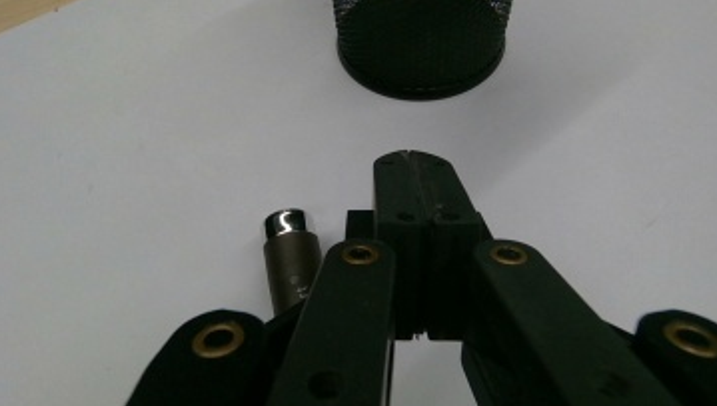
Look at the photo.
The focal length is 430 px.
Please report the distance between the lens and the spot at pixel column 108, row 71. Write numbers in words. Twenty-two centimetres
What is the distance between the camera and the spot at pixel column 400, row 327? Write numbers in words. Eight centimetres
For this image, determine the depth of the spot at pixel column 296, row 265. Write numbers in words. Thirteen centimetres
